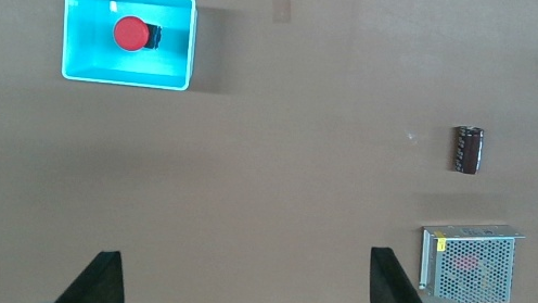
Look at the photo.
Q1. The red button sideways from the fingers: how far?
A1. left by 0.150 m

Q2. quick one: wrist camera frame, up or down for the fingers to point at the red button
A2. up

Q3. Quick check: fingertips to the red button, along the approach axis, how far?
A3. approx. 0.312 m

